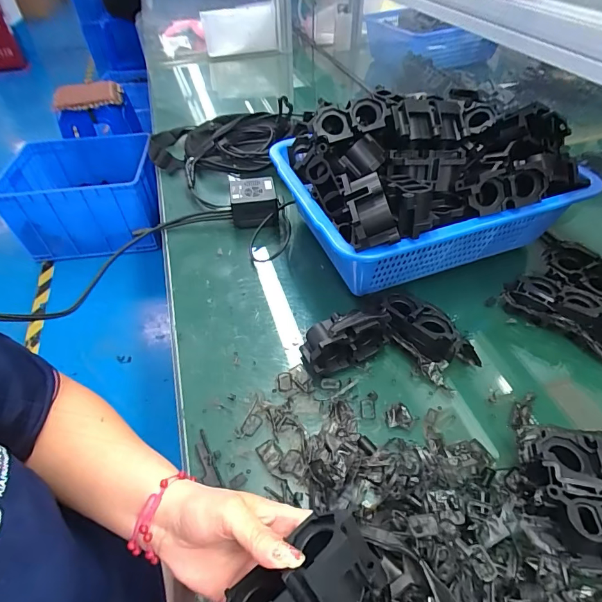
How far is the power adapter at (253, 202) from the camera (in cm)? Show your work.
Edge pixels: (254, 177), (254, 228)
True span ≈ 8.7 cm
Span in pixels = 228 - 177 = 51 px
Focal length ≈ 390 px
Depth = focal length × true span / span in pixels = 390 × 8.7 / 51 = 66.5 cm
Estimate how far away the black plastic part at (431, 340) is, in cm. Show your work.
Edge pixels: (381, 302), (481, 366)
True span ≈ 14.3 cm
Span in pixels = √((481 - 381)² + (366 - 302)²) = 119 px
Depth = focal length × true span / span in pixels = 390 × 14.3 / 119 = 46.9 cm
